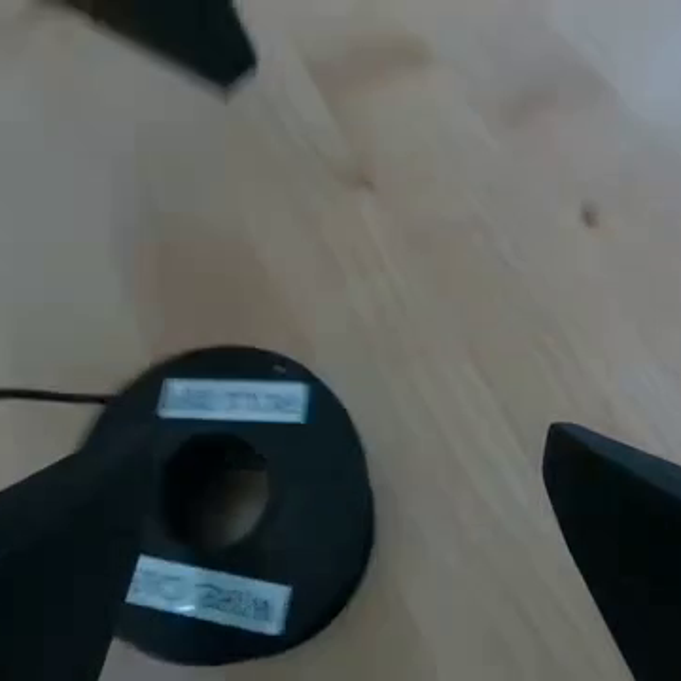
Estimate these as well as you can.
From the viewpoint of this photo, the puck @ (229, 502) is one hundred fifty-four millimetres away.
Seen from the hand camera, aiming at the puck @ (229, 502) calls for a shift down.
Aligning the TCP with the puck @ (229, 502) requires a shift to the left.
